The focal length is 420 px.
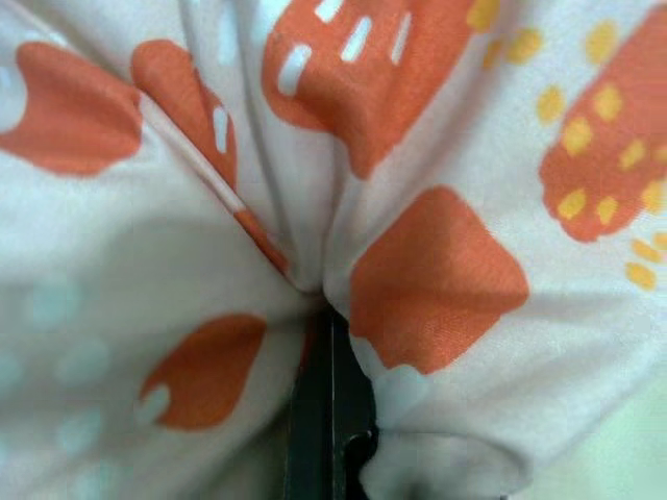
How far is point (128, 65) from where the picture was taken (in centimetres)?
7.2

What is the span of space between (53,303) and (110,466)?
0.026 m

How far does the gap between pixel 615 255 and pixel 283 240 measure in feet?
0.174

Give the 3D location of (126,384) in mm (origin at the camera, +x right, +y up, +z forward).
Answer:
(-33, -22, 66)

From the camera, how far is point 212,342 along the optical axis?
0.238 feet

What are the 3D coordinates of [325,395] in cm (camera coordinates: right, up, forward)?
(-0.1, -2.5, 6.9)

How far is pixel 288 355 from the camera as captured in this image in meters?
0.079

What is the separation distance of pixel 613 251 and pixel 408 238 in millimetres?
30

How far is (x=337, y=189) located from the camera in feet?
0.227

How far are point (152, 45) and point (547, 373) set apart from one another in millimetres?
81

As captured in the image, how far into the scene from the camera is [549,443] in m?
0.055

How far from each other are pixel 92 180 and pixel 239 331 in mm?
35

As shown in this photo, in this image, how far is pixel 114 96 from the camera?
0.233 feet

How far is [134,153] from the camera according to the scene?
0.071 meters

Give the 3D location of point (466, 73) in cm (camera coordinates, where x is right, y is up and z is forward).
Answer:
(1.9, 2.5, 6.0)

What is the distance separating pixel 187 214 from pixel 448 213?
4.4 centimetres

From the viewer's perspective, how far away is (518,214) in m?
0.060

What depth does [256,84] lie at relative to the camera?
0.065 m
